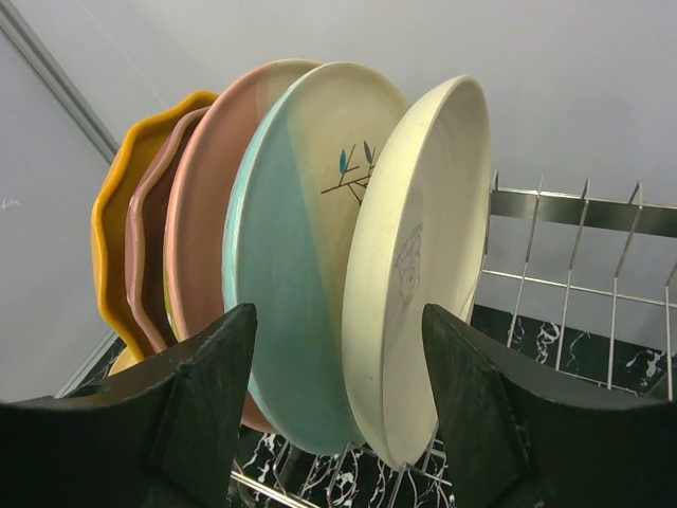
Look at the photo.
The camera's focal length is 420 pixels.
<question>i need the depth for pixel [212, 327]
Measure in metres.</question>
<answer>That's 0.118 metres.</answer>
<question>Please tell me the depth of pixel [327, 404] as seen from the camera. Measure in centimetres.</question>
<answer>Depth: 19.4 centimetres.</answer>
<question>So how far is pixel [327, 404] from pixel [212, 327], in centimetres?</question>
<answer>Best guess: 9.5 centimetres.</answer>
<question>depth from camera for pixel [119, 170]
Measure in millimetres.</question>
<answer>Its depth is about 211 millimetres.</answer>
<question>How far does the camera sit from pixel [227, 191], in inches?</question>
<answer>About 7.2 inches from the camera.</answer>
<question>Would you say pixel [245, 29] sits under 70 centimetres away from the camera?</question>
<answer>Yes.</answer>
